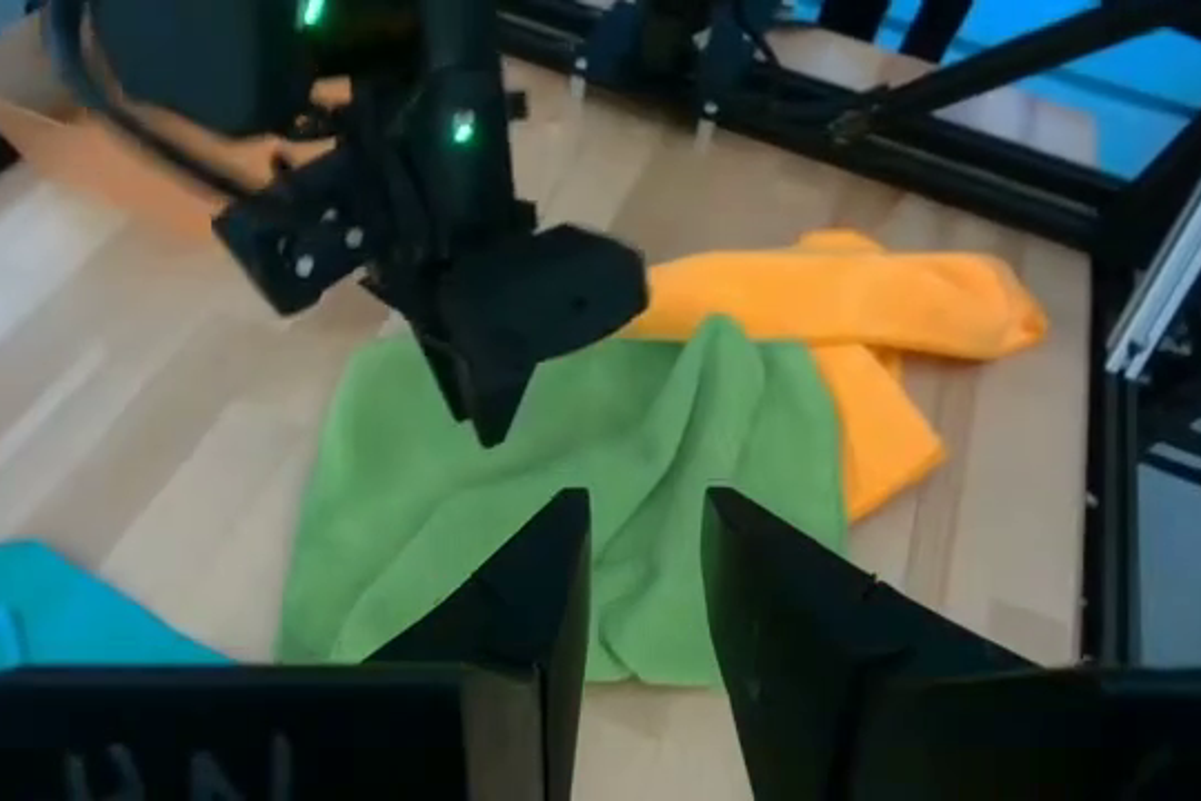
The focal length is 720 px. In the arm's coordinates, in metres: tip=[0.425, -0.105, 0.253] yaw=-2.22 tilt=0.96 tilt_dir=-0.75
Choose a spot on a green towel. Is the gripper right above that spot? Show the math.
Green towel: at (652, 421)
Where the gripper would land: (520, 776)
Gap right in the image ≈ 0.064 m
Gap up in the image ≈ 0.173 m
Image right, in the arm's axes = (cos(yaw), sin(yaw)) = (cos(-2.22), sin(-2.22)) = (-0.605, -0.797)
Image up, in the arm's axes = (-sin(yaw), cos(yaw)) = (0.797, -0.605)
Move = gap right × image right + gap up × image up = 0.064 × (-0.605, -0.797) + 0.173 × (0.797, -0.605) = (0.099, -0.156) m
Goal = tip + move = (0.425, -0.105) + (0.099, -0.156) = (0.524, -0.261) m
Length of the move = √(0.099² + (-0.156)²) = 0.185 m
Lined up (within 0.02 m)? 0.185 ≥ 0.02, so no
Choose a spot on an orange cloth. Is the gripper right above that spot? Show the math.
Orange cloth: at (866, 301)
Where the gripper would land: (520, 776)
Gap right in the image ≈ 0.191 m
Gap up in the image ≈ 0.245 m
Image right, in the arm's axes = (cos(yaw), sin(yaw)) = (cos(-2.22), sin(-2.22)) = (-0.605, -0.797)
Image up, in the arm's axes = (-sin(yaw), cos(yaw)) = (0.797, -0.605)
Move = gap right × image right + gap up × image up = 0.191 × (-0.605, -0.797) + 0.245 × (0.797, -0.605) = (0.080, -0.300) m
Goal = tip + move = (0.425, -0.105) + (0.080, -0.300) = (0.505, -0.405) m
Length of the move = √(0.080² + (-0.300)²) = 0.310 m
Lined up (within 0.02 m)? 0.310 ≥ 0.02, so no
